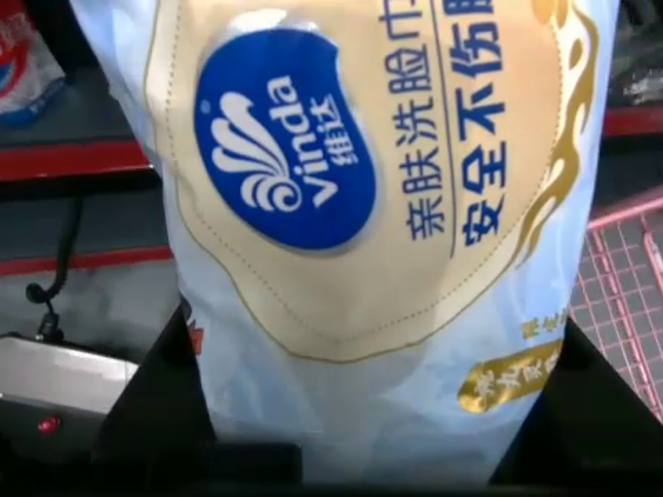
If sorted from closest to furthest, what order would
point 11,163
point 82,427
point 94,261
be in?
point 11,163 → point 82,427 → point 94,261

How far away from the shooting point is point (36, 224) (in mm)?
883

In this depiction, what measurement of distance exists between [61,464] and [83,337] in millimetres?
257

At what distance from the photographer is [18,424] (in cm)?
72.4

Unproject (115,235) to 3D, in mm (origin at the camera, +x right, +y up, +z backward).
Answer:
(-437, 27, -900)

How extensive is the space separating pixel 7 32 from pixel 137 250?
20.25 inches

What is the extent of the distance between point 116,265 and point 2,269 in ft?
0.697

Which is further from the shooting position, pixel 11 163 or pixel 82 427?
pixel 82 427

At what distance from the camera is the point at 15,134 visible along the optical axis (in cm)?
52.2

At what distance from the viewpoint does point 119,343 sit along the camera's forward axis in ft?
3.016

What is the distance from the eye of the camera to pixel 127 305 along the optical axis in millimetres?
928

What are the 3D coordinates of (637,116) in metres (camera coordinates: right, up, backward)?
(0.428, 0.185, -0.634)

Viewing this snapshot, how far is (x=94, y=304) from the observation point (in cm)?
92.0

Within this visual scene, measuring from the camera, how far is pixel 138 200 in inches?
35.82

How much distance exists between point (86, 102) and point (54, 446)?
56.3 centimetres

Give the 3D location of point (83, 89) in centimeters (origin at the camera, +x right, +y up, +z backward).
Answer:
(-30.3, 19.5, -54.0)

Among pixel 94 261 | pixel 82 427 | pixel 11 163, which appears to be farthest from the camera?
pixel 94 261

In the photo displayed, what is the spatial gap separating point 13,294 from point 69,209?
21.3 cm

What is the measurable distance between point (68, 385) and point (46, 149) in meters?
0.420

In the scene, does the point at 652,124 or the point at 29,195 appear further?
the point at 29,195

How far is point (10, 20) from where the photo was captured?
0.436m

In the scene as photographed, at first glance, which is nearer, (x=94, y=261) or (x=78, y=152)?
(x=78, y=152)

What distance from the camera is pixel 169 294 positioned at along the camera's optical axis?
94.5 centimetres
